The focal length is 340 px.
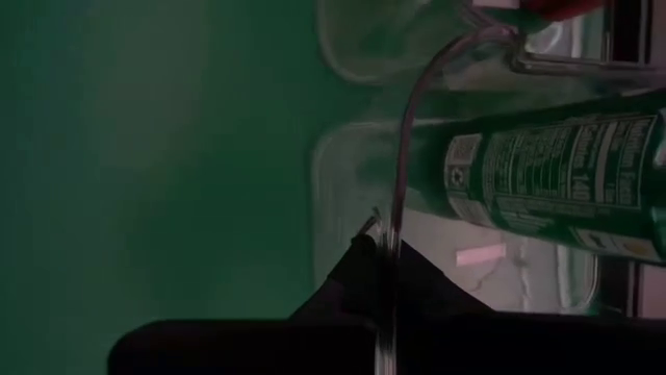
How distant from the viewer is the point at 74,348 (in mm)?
153

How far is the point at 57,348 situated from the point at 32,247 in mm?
47

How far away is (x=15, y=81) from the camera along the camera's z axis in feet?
0.464

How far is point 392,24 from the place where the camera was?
0.638 feet

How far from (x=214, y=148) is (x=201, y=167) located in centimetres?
1.2

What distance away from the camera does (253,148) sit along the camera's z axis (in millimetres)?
179

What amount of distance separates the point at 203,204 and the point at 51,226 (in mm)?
64

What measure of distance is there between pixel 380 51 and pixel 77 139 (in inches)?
6.21

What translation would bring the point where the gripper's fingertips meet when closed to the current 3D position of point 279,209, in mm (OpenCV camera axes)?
(-41, -7, 76)

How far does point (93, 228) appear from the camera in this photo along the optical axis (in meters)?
0.154

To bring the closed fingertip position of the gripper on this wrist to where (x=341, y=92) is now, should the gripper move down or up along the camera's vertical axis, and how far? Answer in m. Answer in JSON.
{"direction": "up", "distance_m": 0.072}

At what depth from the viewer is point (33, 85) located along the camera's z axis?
0.144 meters

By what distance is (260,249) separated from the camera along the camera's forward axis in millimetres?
182

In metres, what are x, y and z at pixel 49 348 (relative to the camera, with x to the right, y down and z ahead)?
(-0.128, 0.071, 0.150)

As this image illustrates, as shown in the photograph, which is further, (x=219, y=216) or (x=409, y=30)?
(x=409, y=30)

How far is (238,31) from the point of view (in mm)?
173

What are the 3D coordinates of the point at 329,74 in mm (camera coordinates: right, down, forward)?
(-4, -63, 188)

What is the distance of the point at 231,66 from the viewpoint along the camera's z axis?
0.173 m

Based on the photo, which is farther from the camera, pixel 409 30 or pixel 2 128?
pixel 409 30

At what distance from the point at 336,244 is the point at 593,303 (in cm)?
21.1

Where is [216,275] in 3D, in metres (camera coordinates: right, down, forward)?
(-0.062, 0.045, 0.175)

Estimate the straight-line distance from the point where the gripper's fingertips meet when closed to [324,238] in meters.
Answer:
0.084

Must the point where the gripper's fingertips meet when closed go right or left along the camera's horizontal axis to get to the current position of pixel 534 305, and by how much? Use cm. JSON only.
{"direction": "right", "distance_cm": 12.5}

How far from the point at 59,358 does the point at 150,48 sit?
14.8cm

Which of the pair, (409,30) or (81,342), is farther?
(409,30)
